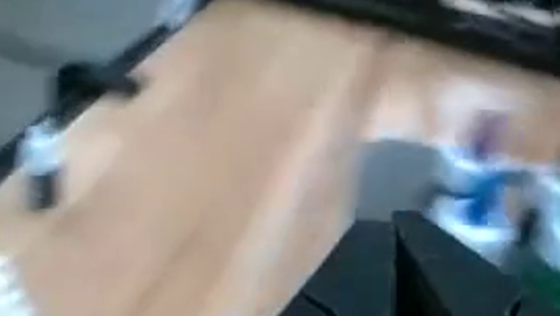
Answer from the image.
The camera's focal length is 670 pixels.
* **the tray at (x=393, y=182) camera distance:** 32.6 centimetres
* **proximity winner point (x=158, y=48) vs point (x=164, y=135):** point (x=164, y=135)
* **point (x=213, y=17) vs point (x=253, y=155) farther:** point (x=213, y=17)
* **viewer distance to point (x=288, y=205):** 40.6 centimetres
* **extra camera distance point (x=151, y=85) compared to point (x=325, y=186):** 7.1 centimetres
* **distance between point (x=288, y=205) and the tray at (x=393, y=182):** 9.6 centimetres
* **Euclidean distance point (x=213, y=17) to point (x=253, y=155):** 21.4 centimetres
